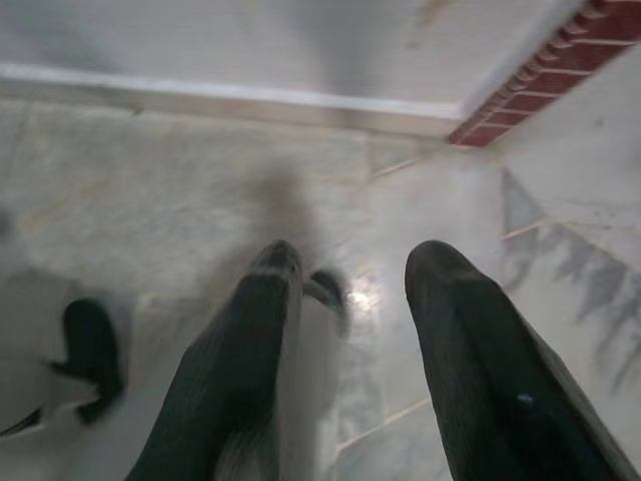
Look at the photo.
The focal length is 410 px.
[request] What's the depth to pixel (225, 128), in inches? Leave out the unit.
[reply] 26.0
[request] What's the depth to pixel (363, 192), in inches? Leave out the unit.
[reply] 25.7
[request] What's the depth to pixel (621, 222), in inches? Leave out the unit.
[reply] 25.6
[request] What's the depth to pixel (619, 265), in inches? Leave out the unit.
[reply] 25.4
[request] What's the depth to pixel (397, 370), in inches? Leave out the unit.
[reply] 25.0
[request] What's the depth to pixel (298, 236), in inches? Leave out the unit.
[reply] 25.6
